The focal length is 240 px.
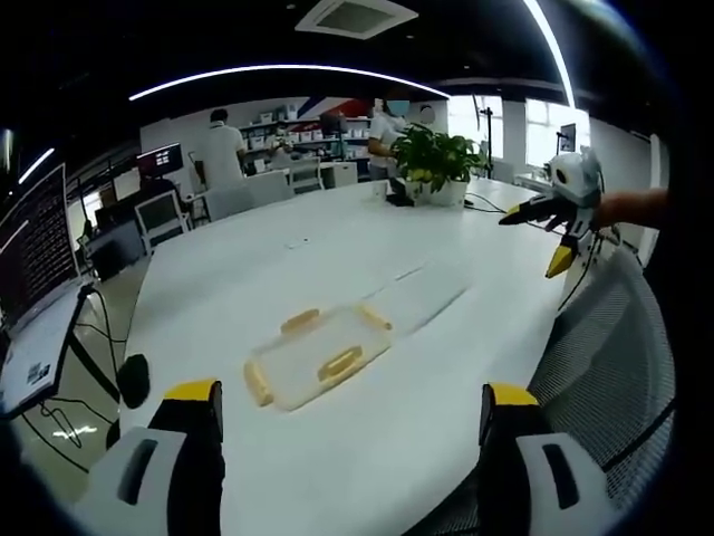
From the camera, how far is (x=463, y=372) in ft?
0.820

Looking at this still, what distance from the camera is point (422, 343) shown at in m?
0.300

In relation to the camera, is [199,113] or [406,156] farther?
[199,113]

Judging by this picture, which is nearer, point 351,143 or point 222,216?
point 222,216

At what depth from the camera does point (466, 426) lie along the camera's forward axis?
189 millimetres

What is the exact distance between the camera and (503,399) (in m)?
0.080

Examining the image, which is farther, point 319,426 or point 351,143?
point 351,143

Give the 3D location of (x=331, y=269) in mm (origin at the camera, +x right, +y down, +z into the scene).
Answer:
(-43, -13, 483)

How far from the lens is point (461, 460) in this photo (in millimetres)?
158

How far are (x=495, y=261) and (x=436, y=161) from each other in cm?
49.0

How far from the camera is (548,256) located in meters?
0.481

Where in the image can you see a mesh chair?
(608, 369)

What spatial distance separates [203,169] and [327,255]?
2.532m

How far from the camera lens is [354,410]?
0.224 metres

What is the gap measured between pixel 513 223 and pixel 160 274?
0.876 meters

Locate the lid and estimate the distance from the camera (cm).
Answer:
(431, 294), 39.1 cm

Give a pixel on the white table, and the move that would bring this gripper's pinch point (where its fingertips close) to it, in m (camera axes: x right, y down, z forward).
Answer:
(369,447), offset (0.019, 0.116, 0.061)

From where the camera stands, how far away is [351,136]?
17.018 ft

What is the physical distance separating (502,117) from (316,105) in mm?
4721

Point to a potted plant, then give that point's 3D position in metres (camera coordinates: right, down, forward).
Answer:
[435, 162], at (0.307, -0.422, 0.770)

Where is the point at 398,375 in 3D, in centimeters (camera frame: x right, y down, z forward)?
(5.4, 11.8, 25.9)

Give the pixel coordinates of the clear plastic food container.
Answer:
(319, 359)
